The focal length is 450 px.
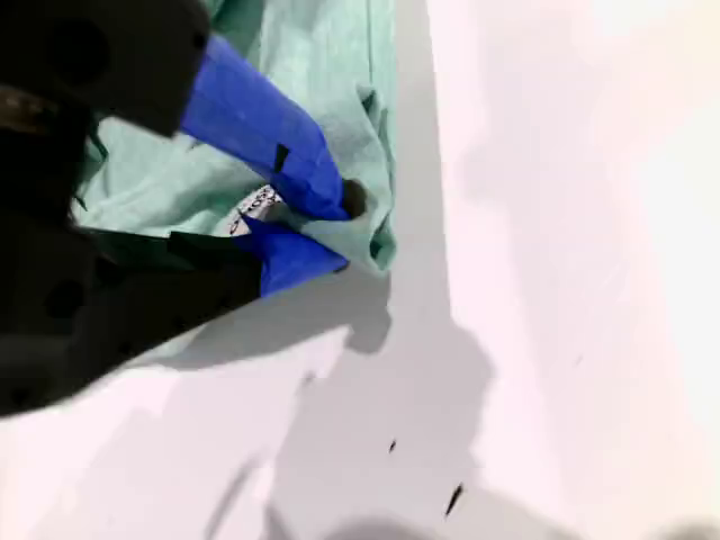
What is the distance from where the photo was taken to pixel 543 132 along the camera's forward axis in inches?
5.09

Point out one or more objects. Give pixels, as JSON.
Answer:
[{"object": "small white label", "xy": [257, 208]}, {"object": "tshirt", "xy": [315, 68]}]
